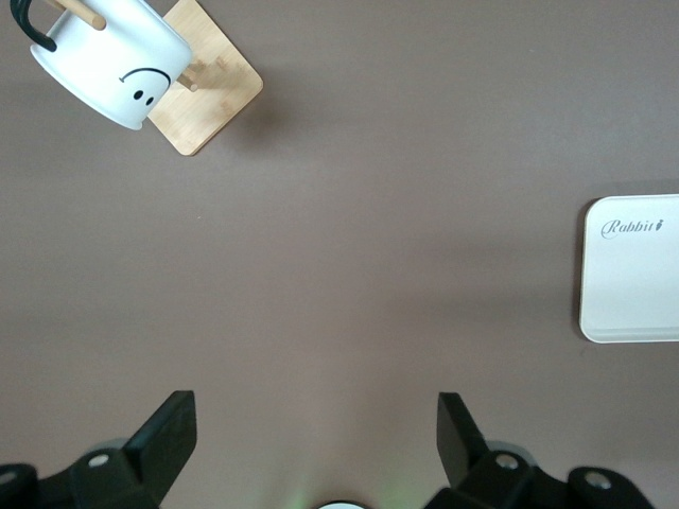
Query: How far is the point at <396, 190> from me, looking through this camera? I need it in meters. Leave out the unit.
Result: 0.601
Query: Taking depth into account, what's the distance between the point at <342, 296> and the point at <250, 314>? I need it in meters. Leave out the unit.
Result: 0.145
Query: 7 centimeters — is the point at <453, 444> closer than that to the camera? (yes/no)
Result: No.
